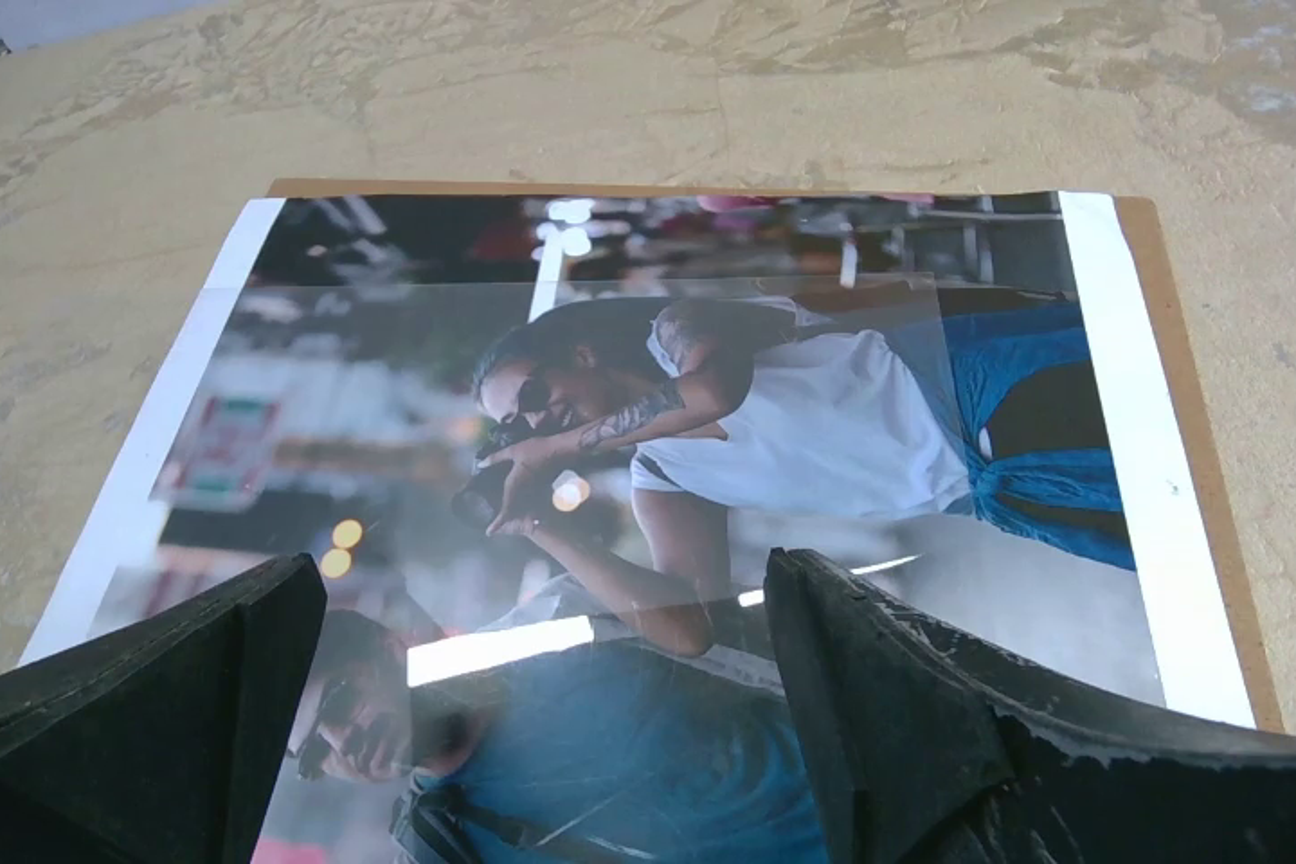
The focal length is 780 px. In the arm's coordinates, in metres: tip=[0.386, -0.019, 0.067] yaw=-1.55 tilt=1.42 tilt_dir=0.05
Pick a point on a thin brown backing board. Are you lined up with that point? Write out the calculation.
Thin brown backing board: pixel (1138, 211)
Where the gripper would land if it went straight down: (585, 651)
Offset right in the image ≈ 0.172 m
Offset up in the image ≈ 0.127 m
Image right, in the arm's axes = (cos(yaw), sin(yaw)) = (cos(-1.55), sin(-1.55)) = (0.021, -1.000)
Image up, in the arm's axes = (-sin(yaw), cos(yaw)) = (1.000, 0.021)
Move = offset right · image right + offset up · image up = 0.172 · (0.021, -1.000) + 0.127 · (1.000, 0.021) = (0.131, -0.169) m
Target = tip + move = (0.386, -0.019) + (0.131, -0.169) = (0.517, -0.188) m
Distance to move = √(0.131² + (-0.169)²) = 0.214 m
Lined up (within 0.02 m)? 0.214 ≥ 0.02, so no
